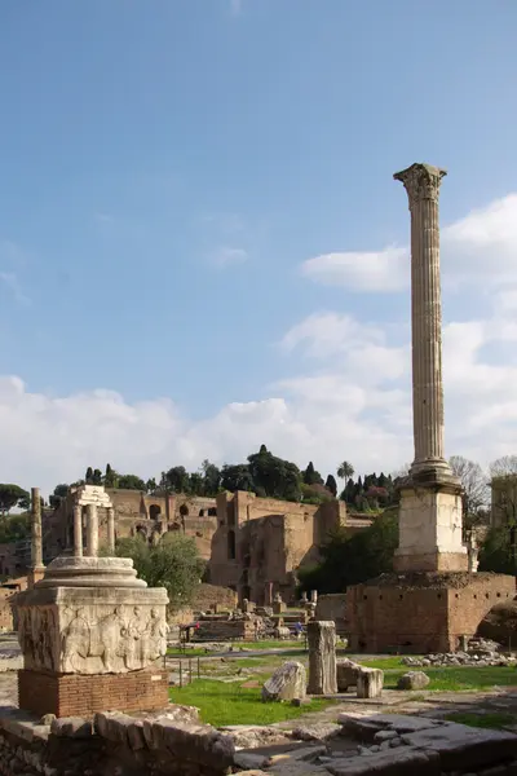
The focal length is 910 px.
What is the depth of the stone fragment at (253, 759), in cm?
623.4
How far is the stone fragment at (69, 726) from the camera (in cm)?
793.8
